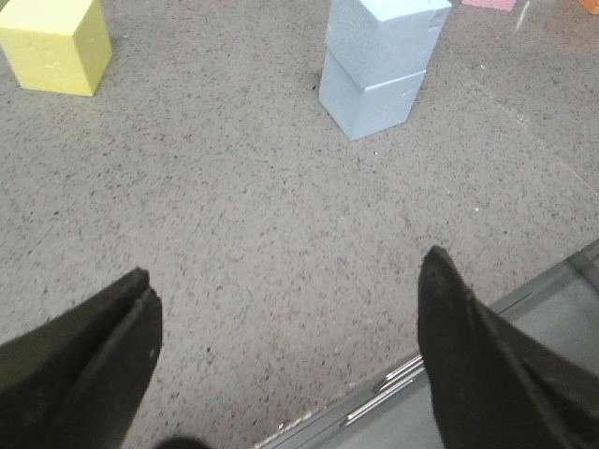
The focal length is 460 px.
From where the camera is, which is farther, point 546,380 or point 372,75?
point 372,75

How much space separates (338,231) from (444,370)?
245 millimetres

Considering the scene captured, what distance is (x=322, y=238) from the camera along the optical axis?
0.340 metres

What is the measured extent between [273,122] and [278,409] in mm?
233

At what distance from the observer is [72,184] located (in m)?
0.344

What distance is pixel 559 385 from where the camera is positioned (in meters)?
0.069

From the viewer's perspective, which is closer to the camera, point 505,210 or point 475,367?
point 475,367

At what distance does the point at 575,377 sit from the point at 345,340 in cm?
23.5

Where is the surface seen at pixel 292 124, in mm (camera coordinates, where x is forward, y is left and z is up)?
(402, 7, 69)

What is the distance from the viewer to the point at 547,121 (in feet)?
1.447

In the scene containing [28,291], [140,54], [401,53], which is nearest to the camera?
[28,291]

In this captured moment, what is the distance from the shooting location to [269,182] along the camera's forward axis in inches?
14.32

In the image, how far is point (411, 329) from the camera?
0.307 metres

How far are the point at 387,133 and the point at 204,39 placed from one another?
0.204 m

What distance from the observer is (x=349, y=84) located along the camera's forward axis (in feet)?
1.194

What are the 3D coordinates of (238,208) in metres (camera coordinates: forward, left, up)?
(0.347, 0.047, -0.003)

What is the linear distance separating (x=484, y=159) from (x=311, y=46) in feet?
0.666

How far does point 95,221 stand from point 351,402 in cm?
21.3

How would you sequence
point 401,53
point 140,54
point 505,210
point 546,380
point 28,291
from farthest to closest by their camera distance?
point 140,54 → point 505,210 → point 401,53 → point 28,291 → point 546,380

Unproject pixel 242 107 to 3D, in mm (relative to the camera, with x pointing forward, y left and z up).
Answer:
(409, 51, 86)

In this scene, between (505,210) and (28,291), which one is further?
(505,210)

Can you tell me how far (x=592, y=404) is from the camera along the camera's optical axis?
65 millimetres

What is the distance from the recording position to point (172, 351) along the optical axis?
11.13 inches
